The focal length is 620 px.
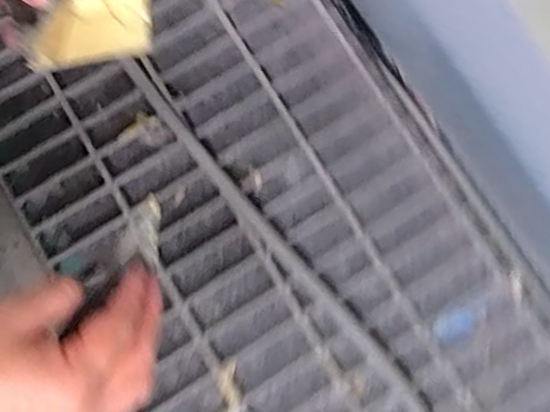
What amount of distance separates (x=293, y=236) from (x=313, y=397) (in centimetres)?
17.3

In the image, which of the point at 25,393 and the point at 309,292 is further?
the point at 309,292

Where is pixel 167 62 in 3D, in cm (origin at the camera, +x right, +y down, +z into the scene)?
(-13.1, -17.4, 72.9)

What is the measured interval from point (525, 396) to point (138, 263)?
55.2cm

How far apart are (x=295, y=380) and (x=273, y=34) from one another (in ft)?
1.31

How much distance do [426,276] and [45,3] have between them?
21.21 inches

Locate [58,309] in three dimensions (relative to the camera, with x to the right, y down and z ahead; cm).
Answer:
(-11.1, 5.2, 31.5)

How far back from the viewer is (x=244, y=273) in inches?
28.35

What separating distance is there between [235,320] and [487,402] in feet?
0.94

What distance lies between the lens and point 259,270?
721 mm

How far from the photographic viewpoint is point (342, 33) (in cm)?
74.1

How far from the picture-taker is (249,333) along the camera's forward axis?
2.361 ft

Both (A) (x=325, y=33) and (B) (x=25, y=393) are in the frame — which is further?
(A) (x=325, y=33)

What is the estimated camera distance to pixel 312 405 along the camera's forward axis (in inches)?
28.46

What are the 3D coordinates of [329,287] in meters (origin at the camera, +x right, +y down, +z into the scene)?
(0.056, 0.086, 0.715)

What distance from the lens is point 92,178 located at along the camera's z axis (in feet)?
2.29

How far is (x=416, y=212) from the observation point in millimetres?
761

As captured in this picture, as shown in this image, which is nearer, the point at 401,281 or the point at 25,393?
the point at 25,393

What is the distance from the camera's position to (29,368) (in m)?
0.29

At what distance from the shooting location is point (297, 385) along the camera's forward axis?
72.3 cm

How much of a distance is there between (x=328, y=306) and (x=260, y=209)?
0.13 m
